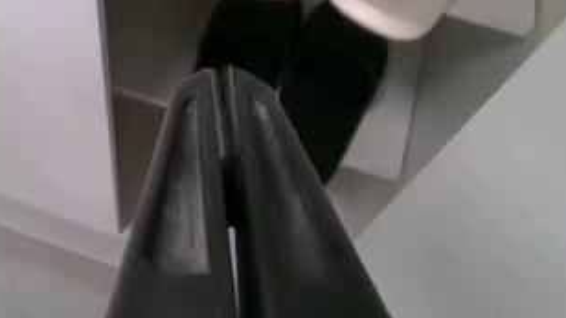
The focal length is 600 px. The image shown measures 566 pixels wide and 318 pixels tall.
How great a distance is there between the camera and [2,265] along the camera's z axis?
0.891 metres

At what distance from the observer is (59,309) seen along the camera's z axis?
0.881m

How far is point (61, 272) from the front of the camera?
0.898m

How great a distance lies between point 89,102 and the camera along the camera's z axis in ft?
1.536

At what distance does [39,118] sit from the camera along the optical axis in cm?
50.6

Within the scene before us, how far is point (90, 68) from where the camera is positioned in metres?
0.428
